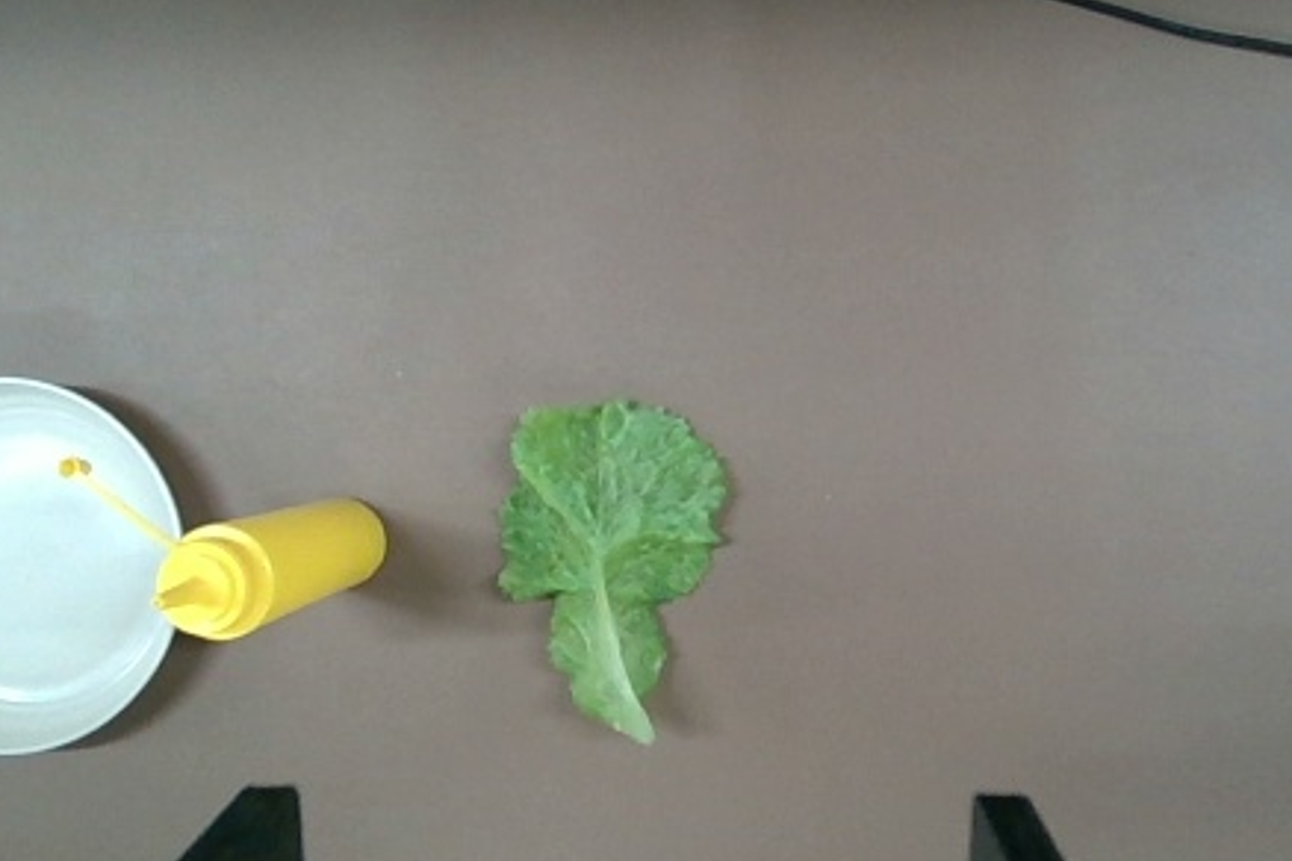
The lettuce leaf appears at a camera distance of 57.4 cm.
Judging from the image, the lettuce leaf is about 15.7 cm long.
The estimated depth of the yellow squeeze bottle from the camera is 47.2 cm.
